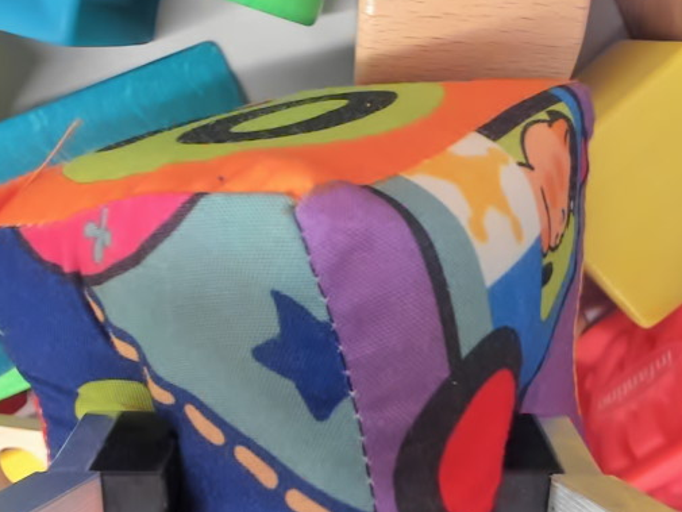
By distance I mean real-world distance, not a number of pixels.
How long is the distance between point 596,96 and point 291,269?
110 millimetres

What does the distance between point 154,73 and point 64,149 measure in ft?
0.095

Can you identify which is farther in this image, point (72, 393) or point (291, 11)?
point (291, 11)

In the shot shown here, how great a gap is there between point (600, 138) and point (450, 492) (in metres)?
0.090

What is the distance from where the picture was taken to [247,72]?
0.178 m

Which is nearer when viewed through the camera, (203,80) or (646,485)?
(646,485)

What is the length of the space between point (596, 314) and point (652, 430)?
0.042 meters

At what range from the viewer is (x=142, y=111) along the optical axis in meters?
0.160

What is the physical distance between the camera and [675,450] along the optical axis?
14.1cm

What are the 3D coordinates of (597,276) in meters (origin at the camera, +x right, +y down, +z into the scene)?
(0.056, 0.004, 0.149)

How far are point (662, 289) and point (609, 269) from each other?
0.041 ft

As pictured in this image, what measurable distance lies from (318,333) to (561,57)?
0.094 m

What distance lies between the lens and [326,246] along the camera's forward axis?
0.068 meters

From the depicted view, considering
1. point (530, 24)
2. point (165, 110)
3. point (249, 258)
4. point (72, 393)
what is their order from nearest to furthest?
point (249, 258), point (72, 393), point (530, 24), point (165, 110)

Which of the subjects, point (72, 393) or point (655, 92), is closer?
point (72, 393)

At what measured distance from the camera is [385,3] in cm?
13.5

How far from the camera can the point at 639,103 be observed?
0.137m

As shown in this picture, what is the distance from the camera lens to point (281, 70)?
17.8 cm

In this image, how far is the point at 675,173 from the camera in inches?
5.54

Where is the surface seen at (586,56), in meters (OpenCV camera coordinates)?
(0.063, -0.052, 0.176)

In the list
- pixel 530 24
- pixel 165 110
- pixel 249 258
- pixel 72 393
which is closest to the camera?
pixel 249 258

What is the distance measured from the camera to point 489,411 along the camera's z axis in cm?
7.9

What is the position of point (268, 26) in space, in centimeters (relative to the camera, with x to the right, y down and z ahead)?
(-1.9, -5.8, 17.5)
